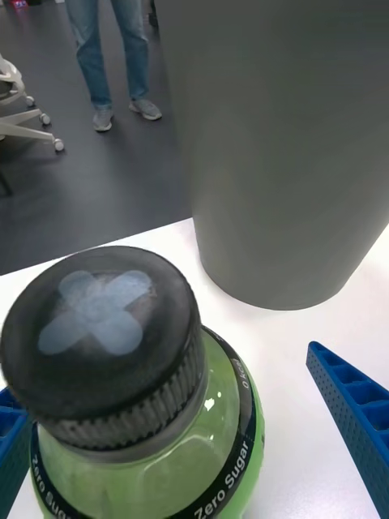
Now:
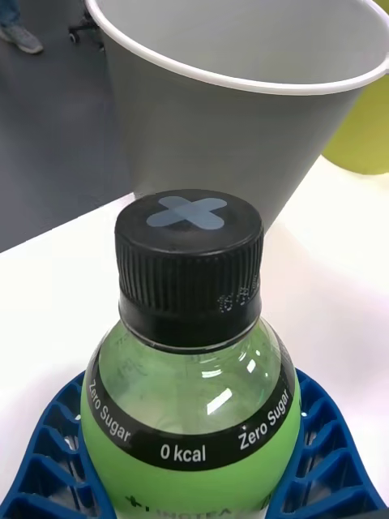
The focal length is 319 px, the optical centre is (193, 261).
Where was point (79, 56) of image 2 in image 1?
hidden
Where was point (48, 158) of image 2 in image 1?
[147, 204]
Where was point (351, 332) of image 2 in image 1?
out of view
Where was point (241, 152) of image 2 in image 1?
[308, 116]
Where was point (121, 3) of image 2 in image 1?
out of view
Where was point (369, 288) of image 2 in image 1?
out of view
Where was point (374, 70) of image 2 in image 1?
out of view
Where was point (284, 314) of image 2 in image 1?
hidden
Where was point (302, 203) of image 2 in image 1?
out of view
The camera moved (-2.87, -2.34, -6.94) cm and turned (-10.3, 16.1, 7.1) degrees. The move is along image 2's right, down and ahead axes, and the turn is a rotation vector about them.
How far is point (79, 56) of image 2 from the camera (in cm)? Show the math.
Match in image 1: hidden, so can't triangulate
Depth by eye ≈ 189.6 cm
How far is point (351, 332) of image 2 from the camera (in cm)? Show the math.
Match in image 1: out of view, so can't triangulate
Depth by eye ≈ 34.3 cm
